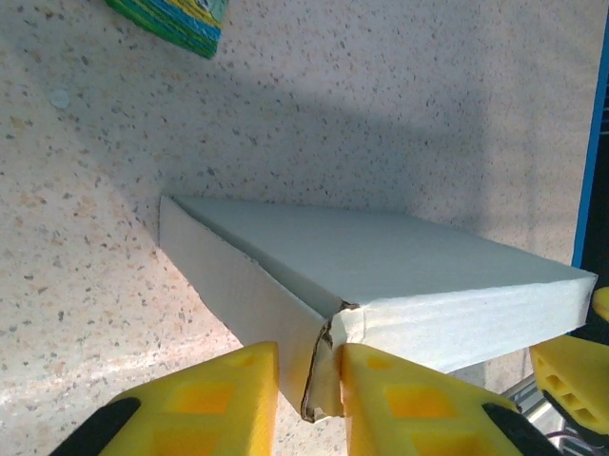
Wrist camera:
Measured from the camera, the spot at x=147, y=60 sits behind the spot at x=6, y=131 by 27 mm.
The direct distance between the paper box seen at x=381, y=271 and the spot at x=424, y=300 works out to 20 mm.
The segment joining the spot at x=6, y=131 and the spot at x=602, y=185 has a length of 747 mm.
